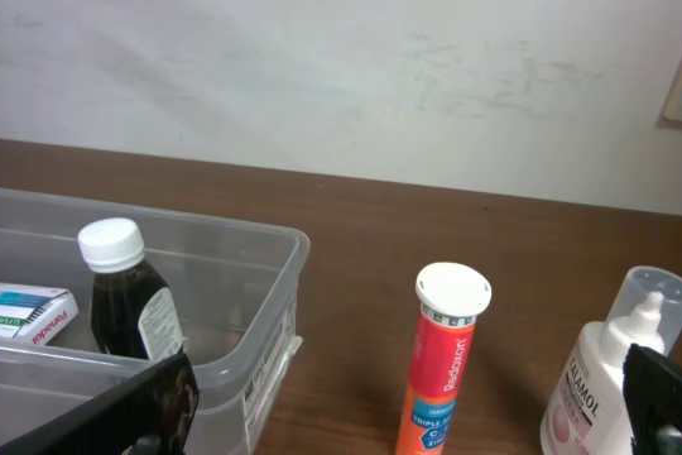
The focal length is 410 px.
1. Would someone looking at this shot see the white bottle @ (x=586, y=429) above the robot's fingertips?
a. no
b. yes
a.
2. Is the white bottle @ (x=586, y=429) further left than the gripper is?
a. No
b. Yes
a.
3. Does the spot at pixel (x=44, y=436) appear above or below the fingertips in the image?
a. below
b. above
a.
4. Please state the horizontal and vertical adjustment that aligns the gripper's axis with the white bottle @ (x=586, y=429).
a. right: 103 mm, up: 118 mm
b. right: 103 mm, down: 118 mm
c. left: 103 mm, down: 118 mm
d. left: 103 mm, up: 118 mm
b.
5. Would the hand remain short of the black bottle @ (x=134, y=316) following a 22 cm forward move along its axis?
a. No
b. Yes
a.
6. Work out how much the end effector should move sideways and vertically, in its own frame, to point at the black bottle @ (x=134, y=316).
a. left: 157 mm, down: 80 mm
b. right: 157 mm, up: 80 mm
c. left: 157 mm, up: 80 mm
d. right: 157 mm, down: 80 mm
a.
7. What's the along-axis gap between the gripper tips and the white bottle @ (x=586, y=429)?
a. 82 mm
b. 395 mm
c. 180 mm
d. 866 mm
a.
